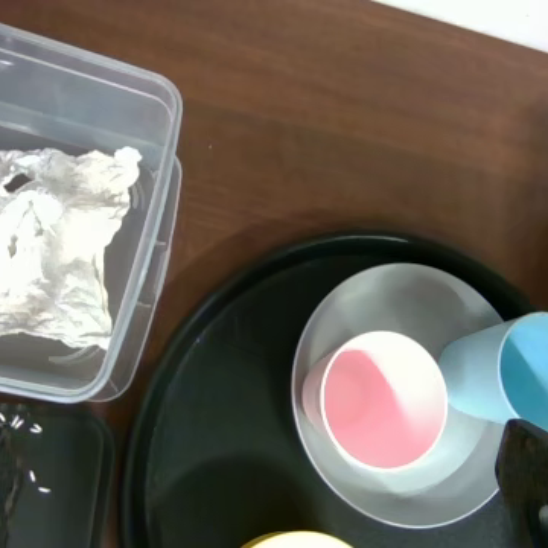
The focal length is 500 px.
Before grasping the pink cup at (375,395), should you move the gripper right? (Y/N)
Y
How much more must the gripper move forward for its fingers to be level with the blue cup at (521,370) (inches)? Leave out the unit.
8.3
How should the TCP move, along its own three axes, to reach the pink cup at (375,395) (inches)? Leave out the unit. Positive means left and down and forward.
[-2.6, 4.8, 6.4]
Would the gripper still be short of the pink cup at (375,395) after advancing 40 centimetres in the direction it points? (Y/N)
N
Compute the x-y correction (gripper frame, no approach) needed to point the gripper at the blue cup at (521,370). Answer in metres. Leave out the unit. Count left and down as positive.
[-0.181, 0.140]
